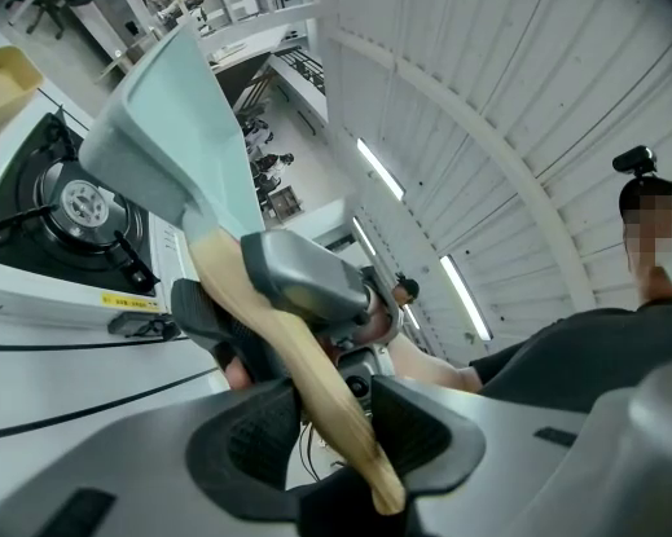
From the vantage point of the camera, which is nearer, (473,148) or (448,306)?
(473,148)

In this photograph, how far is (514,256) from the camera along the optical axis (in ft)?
5.41

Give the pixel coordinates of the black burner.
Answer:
(74, 201)

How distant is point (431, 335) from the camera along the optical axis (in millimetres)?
4603

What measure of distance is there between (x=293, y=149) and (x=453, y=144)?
381.2cm

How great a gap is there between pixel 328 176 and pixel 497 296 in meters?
4.07

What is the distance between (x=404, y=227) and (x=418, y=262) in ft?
2.53

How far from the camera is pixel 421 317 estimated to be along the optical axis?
466.8 cm

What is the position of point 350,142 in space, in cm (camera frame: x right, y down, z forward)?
(30.6, -268.2, 381.3)

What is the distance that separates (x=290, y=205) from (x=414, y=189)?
2636 mm

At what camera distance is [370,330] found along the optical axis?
155 mm

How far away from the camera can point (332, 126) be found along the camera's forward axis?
367.2 centimetres

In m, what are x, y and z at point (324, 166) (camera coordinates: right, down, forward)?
(-0.269, -2.439, 4.397)

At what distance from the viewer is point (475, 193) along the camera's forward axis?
1.82 metres

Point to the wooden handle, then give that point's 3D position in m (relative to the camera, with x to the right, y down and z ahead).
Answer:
(308, 375), at (-0.011, 0.044, 0.072)

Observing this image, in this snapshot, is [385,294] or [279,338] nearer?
[279,338]

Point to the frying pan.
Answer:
[171, 124]

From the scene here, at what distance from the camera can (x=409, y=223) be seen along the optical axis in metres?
3.44

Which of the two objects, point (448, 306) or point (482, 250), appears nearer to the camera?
point (482, 250)

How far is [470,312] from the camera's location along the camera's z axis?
221.6 cm
